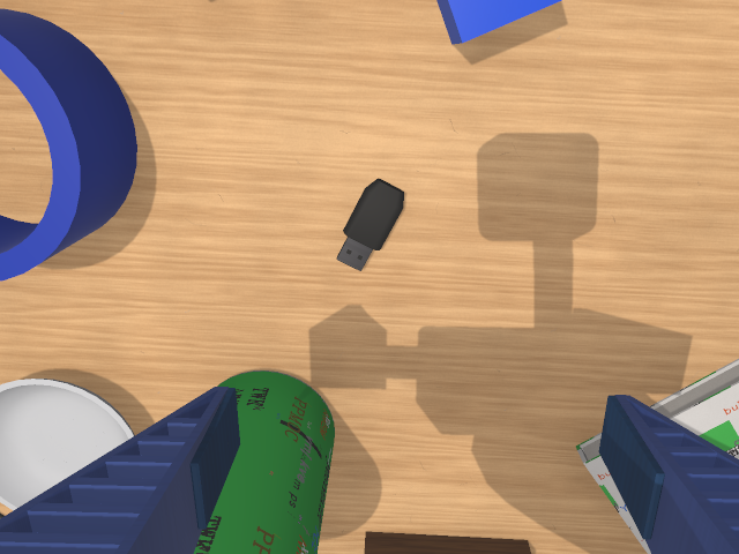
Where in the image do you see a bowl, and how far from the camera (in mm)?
(37,436), 298 mm

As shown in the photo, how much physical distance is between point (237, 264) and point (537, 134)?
14.0cm

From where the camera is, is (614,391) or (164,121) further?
(614,391)

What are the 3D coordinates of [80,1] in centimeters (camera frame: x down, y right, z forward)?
(-10.5, -11.0, 23.0)

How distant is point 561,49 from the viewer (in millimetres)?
229

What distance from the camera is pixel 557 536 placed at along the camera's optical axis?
0.314 meters

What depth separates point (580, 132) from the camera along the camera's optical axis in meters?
0.240

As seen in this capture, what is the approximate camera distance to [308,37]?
0.760ft

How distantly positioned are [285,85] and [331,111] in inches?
0.81

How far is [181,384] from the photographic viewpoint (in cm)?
28.9

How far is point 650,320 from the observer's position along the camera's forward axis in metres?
0.268

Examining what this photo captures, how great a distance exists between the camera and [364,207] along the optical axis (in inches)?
9.69

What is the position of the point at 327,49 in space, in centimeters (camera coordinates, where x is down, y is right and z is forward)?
(-8.9, -1.6, 23.3)

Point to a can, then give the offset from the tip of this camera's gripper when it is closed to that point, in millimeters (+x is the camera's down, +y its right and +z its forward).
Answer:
[274,470], offset (36, -47, 75)

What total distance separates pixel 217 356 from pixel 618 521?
224mm

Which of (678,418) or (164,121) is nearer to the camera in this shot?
(164,121)

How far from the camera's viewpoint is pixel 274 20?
0.754ft

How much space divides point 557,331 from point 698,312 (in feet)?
0.209

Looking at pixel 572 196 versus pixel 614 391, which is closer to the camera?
pixel 572 196

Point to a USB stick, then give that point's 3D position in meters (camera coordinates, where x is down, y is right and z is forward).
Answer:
[371, 223], at (-0.022, 0.001, 0.248)
